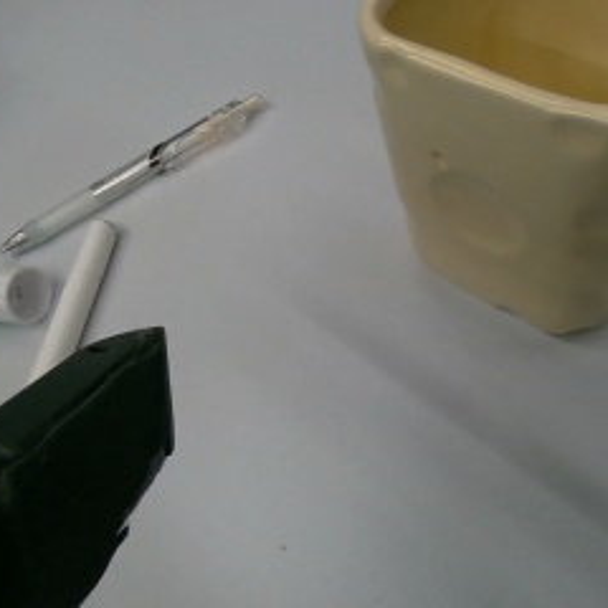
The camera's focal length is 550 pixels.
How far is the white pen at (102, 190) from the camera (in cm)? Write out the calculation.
Actual size ≈ 14.6 cm
Endpoints: (2, 248), (262, 101)
Size in the image = sqrt((262 - 2)^2 + (248 - 101)^2) = 299 px
Distance = focal length * actual size / size in the image = 550 * 14.6 / 299 = 26.9 cm
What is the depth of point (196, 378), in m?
0.218
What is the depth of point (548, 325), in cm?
19.1
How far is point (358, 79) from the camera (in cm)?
27.8
